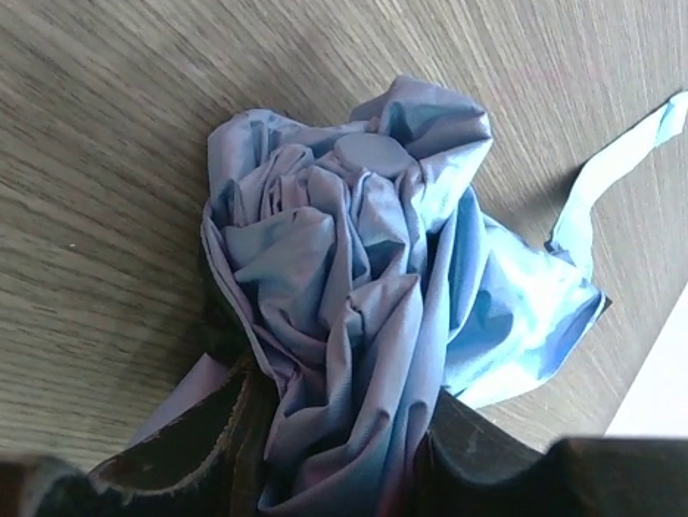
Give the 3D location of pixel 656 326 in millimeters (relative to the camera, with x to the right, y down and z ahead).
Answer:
(350, 76, 638)

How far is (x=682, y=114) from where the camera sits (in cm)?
41.0

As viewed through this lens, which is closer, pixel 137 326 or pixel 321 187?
pixel 321 187

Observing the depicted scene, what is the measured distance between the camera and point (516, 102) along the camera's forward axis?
238 millimetres

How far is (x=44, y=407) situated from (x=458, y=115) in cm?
11.3

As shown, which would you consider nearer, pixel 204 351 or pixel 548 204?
pixel 204 351

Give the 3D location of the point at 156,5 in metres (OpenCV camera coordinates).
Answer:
(-0.038, -0.051, 0.119)

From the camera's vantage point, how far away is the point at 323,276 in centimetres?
10.3

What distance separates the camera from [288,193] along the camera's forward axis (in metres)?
0.114

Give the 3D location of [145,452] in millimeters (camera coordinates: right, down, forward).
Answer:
(-26, 25, 73)

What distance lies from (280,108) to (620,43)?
220 millimetres

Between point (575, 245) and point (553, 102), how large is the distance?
10.5 cm

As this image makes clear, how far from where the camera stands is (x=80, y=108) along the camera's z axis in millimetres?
115

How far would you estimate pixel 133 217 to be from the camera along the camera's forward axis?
5.17 inches

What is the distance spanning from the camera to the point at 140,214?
0.133 meters

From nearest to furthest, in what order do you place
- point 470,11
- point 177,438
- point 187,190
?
point 177,438, point 187,190, point 470,11

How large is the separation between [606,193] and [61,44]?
1.074 ft

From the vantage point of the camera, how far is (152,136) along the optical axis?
12.8cm

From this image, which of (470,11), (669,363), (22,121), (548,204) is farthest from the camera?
(669,363)

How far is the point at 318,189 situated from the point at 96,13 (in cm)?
5.4

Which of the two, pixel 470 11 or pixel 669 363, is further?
pixel 669 363

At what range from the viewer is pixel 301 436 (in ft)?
0.303

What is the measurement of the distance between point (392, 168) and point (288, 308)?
3.5 centimetres
